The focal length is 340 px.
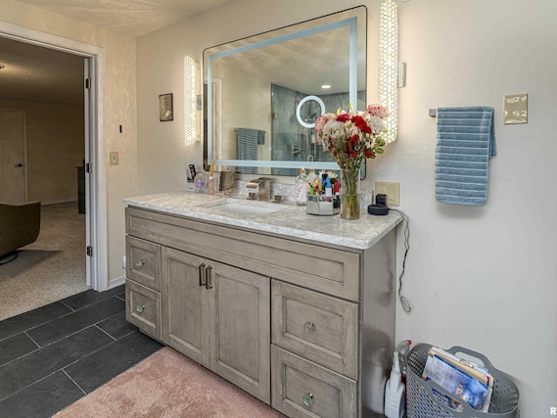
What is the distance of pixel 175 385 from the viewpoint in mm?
1758

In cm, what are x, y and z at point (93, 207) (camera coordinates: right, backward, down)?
(-159, -290, -2)

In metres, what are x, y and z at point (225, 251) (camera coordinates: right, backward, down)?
(-0.26, -1.66, 0.20)

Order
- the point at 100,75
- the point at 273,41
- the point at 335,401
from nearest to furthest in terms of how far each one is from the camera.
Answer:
the point at 335,401, the point at 273,41, the point at 100,75

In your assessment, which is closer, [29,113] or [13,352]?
[13,352]

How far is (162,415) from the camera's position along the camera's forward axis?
61.0 inches

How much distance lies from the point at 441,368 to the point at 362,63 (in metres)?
1.50

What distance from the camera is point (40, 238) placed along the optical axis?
15.3ft

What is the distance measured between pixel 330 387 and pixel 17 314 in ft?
7.92

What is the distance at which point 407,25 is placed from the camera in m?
1.69

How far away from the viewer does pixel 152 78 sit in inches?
115

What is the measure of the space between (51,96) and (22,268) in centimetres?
452

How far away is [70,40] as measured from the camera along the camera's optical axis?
2593 millimetres

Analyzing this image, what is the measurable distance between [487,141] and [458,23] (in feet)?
1.87

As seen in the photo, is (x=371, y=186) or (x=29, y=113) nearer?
(x=371, y=186)

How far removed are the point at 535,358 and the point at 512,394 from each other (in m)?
0.18

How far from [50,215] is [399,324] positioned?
678 cm

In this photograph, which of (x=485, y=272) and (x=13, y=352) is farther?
(x=13, y=352)

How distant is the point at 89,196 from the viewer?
9.59 feet

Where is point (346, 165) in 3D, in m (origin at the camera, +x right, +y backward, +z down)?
(0.31, -1.60, -0.20)

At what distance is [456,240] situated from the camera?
163cm

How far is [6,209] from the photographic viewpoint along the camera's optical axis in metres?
3.47

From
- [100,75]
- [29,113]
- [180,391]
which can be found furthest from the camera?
[29,113]
